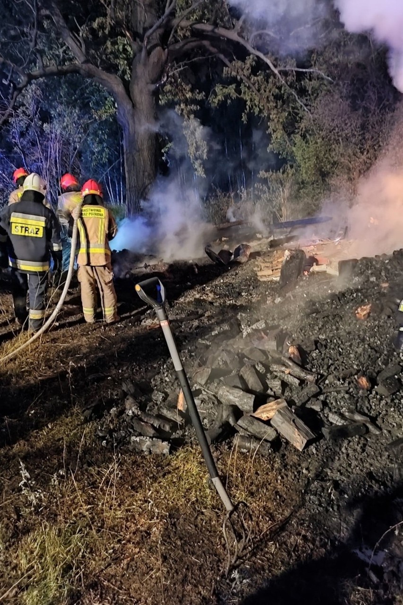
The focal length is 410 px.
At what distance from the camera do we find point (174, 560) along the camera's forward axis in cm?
257

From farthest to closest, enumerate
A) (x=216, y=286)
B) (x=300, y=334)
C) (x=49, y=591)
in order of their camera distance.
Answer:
(x=216, y=286) → (x=300, y=334) → (x=49, y=591)

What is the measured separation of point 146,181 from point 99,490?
32.7ft

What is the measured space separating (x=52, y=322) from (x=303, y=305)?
3688 mm

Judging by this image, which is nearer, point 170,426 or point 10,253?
point 170,426

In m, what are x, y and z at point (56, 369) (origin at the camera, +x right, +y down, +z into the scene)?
(-1.68, 0.78, 4.70)

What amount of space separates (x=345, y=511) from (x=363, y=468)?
465 mm

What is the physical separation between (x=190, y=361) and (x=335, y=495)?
7.11 ft

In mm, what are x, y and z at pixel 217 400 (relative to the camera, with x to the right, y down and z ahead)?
(154, 950, 3949)

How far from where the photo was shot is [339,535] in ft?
9.08

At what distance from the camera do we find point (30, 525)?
9.04ft

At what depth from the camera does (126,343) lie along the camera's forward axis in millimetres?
5344

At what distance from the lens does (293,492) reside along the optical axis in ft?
10.0

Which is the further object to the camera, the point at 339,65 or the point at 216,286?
the point at 339,65

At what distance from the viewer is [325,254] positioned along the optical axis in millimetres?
7973

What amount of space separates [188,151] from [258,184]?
10.9 ft

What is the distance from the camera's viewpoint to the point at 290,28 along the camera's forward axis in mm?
12031

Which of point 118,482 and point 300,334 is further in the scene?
point 300,334

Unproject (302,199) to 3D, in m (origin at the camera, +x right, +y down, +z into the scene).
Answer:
(3.51, -3.59, 14.16)

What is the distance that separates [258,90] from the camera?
13070 millimetres

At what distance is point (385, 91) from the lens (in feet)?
43.5

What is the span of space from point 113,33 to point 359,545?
14.0 metres

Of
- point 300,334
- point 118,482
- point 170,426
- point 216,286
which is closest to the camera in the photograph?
point 118,482
